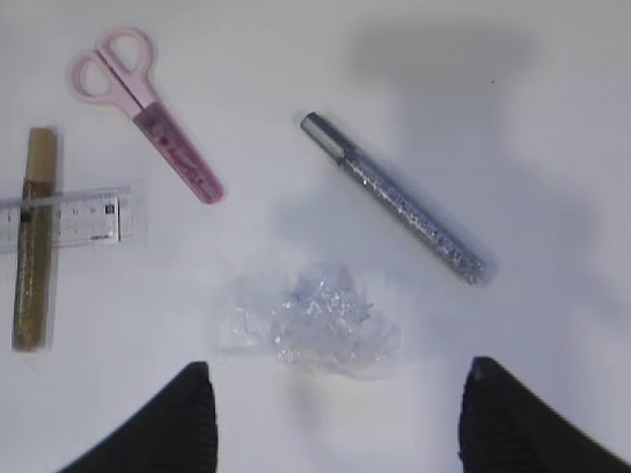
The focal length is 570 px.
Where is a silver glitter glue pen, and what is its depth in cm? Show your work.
Location: (396, 197)
Edge pixels: (304, 116), (486, 282)
Apparent span = sqrt((486 - 304)**2 + (282 - 116)**2) = 246 px
Actual span ~ 13.2 cm
Depth = focal length * actual span / apparent span = 570 * 13.2 / 246 = 30.6 cm
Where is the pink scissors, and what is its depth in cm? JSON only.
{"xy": [147, 110], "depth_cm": 32.9}
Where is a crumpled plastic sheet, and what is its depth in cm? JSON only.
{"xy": [316, 319], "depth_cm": 31.0}
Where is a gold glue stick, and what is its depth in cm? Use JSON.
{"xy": [32, 238], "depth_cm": 32.3}
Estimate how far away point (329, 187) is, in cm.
31.6
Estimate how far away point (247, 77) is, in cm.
32.9
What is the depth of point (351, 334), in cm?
30.7
